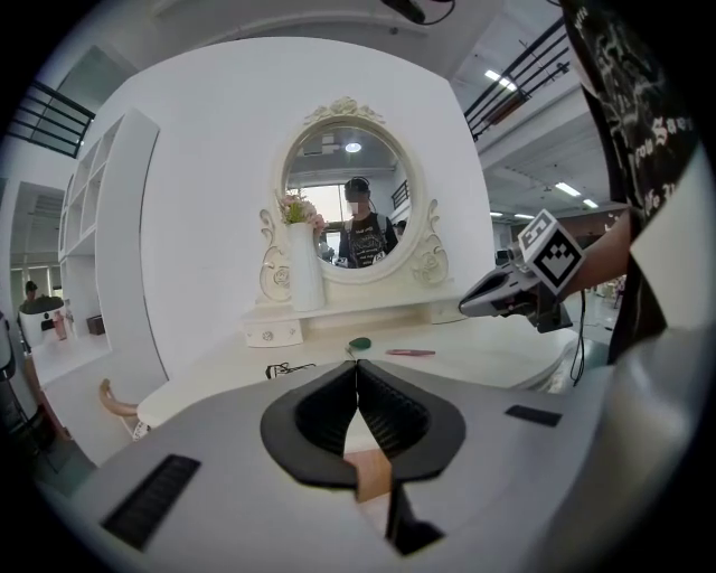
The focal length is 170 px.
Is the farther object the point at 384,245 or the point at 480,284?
the point at 384,245

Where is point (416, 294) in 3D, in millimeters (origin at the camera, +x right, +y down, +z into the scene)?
(195, 41, 521)

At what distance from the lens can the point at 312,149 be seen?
519mm

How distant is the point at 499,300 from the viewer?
195 mm

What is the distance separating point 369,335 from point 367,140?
0.702m

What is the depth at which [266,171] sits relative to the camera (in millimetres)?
485

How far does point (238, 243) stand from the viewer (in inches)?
20.09

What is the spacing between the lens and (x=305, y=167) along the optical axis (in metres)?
0.526

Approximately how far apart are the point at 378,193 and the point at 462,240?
15.03 inches

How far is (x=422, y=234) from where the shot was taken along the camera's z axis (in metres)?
0.564

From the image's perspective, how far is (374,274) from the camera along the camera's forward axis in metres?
0.557

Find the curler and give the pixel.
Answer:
(290, 369)

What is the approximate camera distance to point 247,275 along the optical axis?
0.522 m

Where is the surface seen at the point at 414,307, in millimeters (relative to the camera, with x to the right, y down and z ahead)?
(200, 86, 554)

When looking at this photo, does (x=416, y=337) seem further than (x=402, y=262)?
No

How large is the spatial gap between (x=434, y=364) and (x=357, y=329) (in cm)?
26.5

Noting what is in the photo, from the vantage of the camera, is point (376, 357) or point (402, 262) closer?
point (376, 357)

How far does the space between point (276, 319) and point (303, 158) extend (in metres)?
0.561
